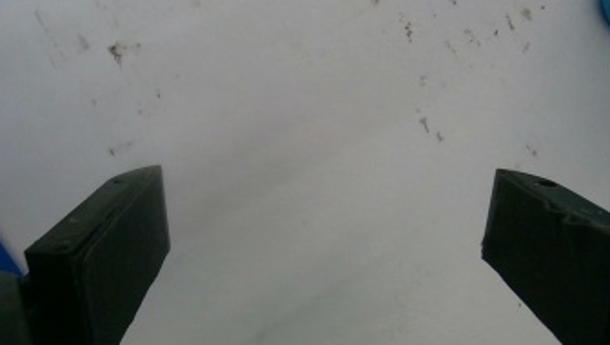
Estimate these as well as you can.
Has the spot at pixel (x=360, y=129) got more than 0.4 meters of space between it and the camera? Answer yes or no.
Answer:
No
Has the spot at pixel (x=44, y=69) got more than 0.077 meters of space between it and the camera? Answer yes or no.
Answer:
Yes
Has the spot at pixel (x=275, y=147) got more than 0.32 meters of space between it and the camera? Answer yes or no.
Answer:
No
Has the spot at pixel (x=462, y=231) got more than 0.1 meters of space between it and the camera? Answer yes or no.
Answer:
Yes
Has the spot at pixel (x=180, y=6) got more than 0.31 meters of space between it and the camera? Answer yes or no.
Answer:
No
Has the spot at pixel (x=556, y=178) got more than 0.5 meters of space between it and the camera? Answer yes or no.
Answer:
No
